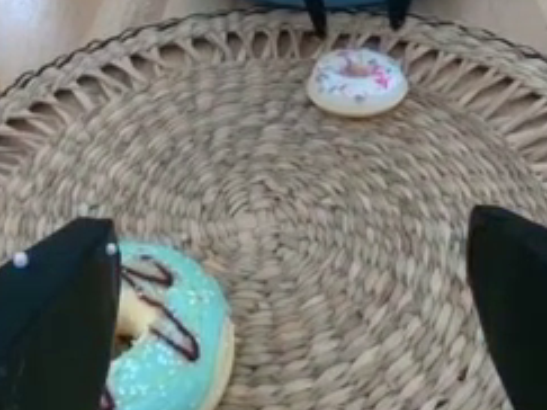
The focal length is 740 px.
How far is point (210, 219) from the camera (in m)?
0.313
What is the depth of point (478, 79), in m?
0.372
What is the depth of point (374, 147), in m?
0.339
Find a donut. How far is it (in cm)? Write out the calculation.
Location: (359, 77)
Edge pixels: (307, 83), (408, 83)
Apparent size = 408 - 307 = 101 px
Actual size ≈ 4.9 cm
Depth = focal length × actual size / apparent size = 740 × 4.9 / 101 = 35.9 cm
